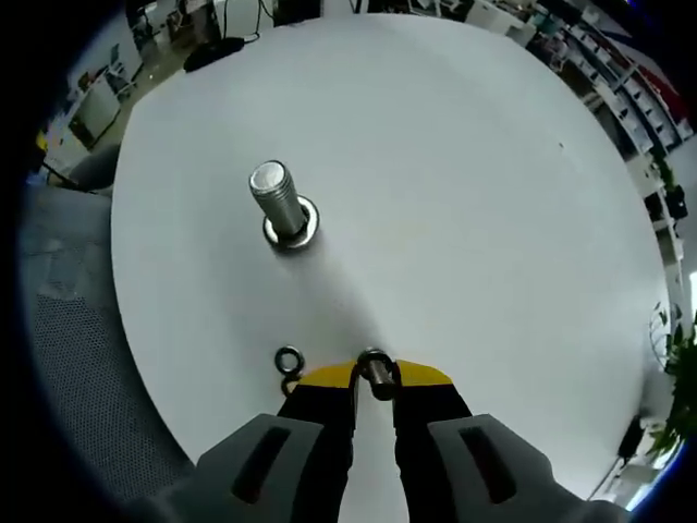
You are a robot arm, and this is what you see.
Prompt: How far is the small washer at (375, 367) from the spot at (474, 82) in cm?
Response: 38.6

Prompt: Give a pixel on a stud, and its distance along the optical axis in cm.
Response: (277, 199), 9.6 centimetres

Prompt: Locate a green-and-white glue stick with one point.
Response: No green-and-white glue stick visible.

